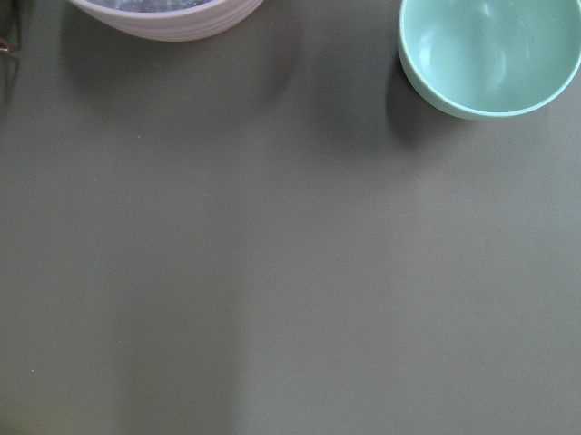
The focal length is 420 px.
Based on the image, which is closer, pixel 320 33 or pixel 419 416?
pixel 419 416

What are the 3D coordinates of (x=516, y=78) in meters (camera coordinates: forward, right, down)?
(0.333, 0.179, -0.110)

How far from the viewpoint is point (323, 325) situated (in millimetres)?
334

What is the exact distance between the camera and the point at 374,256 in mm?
339

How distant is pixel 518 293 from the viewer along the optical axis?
337 millimetres

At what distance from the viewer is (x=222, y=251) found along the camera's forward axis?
338 millimetres

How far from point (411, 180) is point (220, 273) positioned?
0.17 metres

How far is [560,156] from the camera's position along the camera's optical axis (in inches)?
13.65

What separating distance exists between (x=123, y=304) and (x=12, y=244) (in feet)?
0.34

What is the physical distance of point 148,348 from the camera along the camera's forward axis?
331 millimetres

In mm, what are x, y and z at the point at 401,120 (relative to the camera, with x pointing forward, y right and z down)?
(348, 91, -80)

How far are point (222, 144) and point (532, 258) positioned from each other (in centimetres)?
26.8

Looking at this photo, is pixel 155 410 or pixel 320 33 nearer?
pixel 155 410

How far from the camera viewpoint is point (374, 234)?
1.117 feet

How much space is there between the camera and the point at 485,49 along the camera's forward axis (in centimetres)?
34.6

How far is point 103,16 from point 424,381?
351 mm

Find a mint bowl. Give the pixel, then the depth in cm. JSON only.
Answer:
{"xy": [489, 53], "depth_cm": 34.6}
